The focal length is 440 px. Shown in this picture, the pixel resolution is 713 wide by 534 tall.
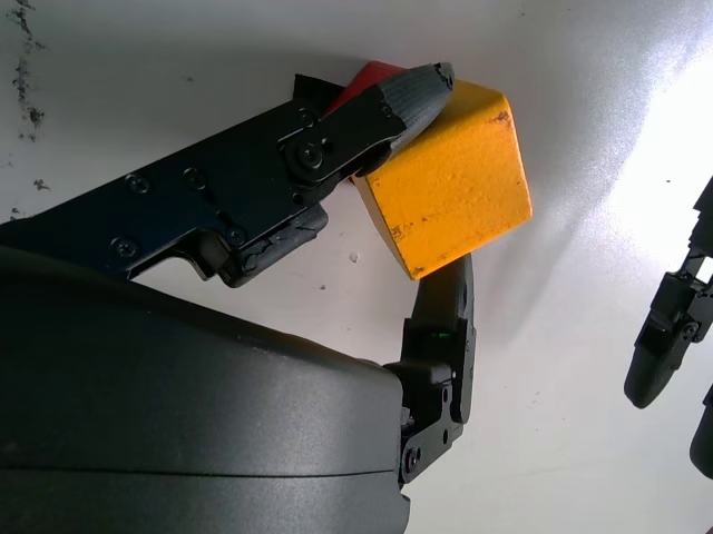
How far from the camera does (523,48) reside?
0.724 feet

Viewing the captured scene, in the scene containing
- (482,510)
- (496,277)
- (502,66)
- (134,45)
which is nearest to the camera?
(134,45)

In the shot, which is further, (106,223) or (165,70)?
(165,70)

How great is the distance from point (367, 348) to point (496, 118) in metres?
0.195

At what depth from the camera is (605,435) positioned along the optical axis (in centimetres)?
39.4

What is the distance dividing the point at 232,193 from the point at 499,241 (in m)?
0.218

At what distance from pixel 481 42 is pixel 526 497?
396mm

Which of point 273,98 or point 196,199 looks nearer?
point 196,199

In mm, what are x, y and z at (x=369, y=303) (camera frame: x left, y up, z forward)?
(-2, -21, 270)

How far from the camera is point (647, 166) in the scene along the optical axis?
0.270 meters

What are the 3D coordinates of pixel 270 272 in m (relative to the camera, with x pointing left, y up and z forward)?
(0.053, -0.002, 0.243)

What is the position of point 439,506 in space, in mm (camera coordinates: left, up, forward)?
(-65, -211, 385)

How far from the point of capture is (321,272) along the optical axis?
0.251m

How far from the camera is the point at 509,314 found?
0.301 meters

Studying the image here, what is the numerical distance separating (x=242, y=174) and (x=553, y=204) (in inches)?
9.12

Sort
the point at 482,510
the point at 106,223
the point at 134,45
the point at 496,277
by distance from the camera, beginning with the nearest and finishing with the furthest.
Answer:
the point at 106,223 → the point at 134,45 → the point at 496,277 → the point at 482,510

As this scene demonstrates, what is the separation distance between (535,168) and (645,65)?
0.079 metres

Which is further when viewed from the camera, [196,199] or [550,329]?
[550,329]

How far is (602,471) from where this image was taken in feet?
1.378

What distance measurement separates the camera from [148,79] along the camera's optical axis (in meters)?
0.187

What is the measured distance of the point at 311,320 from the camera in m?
0.264

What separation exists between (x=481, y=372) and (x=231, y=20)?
0.268m

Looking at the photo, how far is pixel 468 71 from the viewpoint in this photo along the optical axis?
0.219 m
